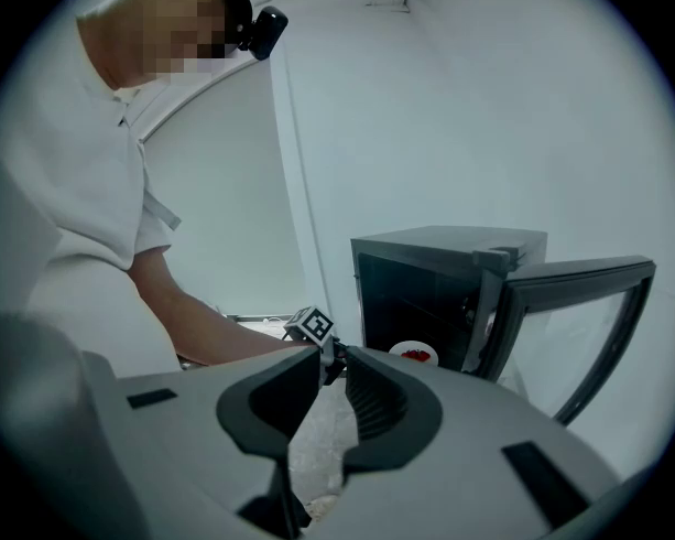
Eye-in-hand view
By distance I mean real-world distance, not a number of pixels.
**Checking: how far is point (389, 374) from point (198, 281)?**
184.3 centimetres

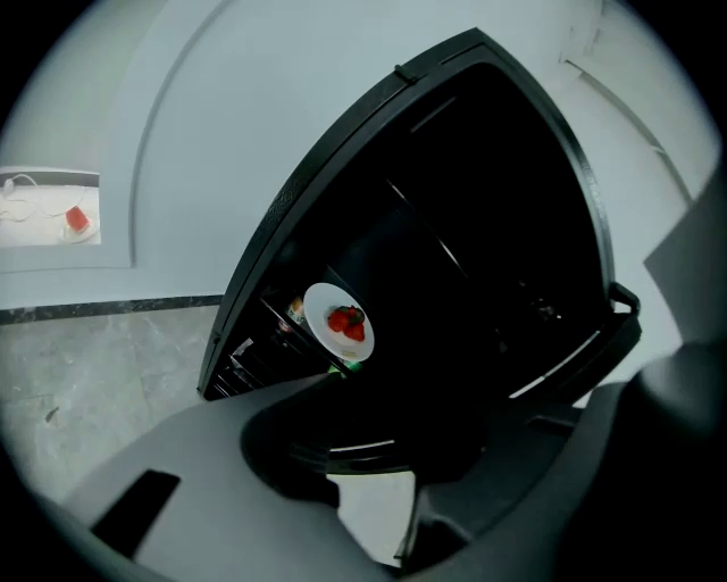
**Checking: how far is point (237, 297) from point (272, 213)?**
11.4 centimetres

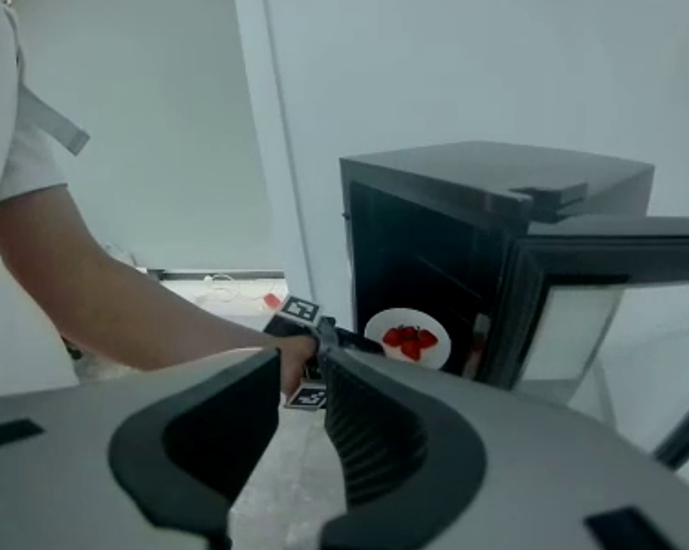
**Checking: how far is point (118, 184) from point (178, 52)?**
79.5 centimetres

